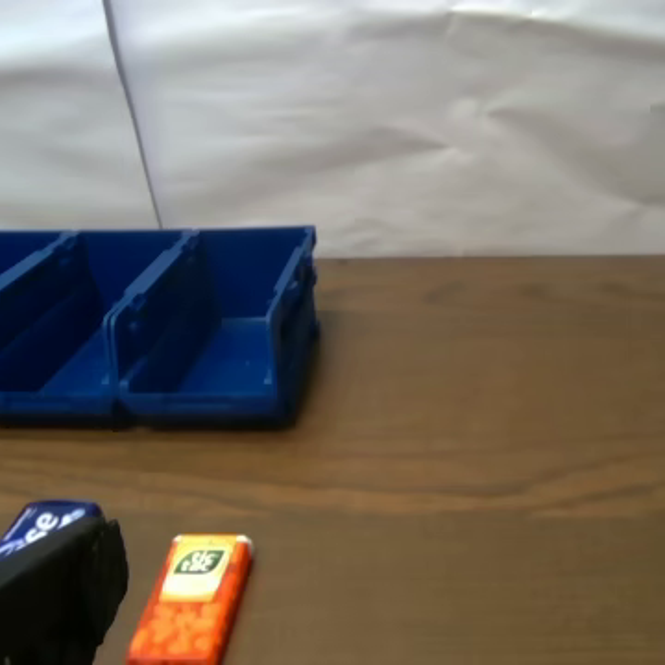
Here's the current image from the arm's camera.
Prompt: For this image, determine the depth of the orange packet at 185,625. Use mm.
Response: 254 millimeters

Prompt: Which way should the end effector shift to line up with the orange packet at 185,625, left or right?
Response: left

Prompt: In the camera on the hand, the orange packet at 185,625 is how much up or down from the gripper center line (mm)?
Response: down by 153 millimeters

